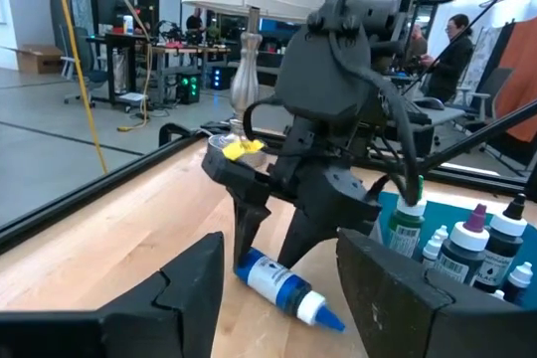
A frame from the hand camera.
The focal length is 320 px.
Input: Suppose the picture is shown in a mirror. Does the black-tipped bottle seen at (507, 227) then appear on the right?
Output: No.
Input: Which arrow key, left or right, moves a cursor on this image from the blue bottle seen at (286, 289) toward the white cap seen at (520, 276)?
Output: Right.
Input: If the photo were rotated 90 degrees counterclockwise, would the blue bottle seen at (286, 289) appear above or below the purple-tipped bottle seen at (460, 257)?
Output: Below.
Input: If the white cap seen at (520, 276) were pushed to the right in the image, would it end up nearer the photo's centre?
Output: No.
